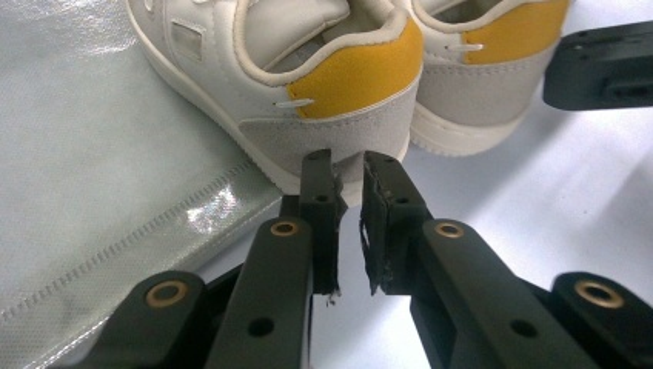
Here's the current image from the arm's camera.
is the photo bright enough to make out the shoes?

yes, it's bright enough to see the shoes clearly.

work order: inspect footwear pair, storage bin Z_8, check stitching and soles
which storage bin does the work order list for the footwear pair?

it lists storage bin Z_8.

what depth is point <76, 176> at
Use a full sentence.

In camera coordinates, point <76, 176> has a depth of 137 millimeters.

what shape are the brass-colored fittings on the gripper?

they're round, like little rings.

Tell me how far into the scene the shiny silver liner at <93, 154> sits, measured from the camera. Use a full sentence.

The depth at the shiny silver liner at <93, 154> is 142 millimeters.

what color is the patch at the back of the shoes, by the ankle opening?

it's a mustard yellow.

